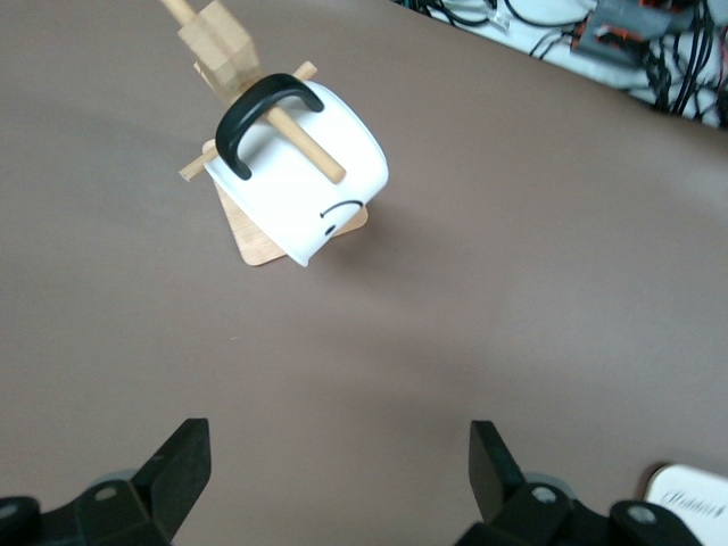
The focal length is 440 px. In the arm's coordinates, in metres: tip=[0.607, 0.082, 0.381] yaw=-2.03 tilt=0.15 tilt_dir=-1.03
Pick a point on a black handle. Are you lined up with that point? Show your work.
Black handle: pixel (274, 88)
Spot straight below the gripper: (335, 339)
Gap right in the picture ~ -0.031 m
Gap up in the picture ~ 0.163 m
Picture right, in the arm's axes = (cos(yaw), sin(yaw)) = (cos(-2.03), sin(-2.03)) = (-0.443, -0.896)
Picture up, in the arm's axes = (-sin(yaw), cos(yaw)) = (0.896, -0.443)
Move = gap right * picture right + gap up * picture up = -0.031 * (-0.443, -0.896) + 0.163 * (0.896, -0.443) = (0.160, -0.044) m
New position = tip + move = (0.607, 0.082) + (0.160, -0.044) = (0.767, 0.038) m
Distance to move = sqrt(0.160**2 + (-0.044)**2) = 0.166 m
Lined up (within 0.02 m)? 0.166 >= 0.02, so no
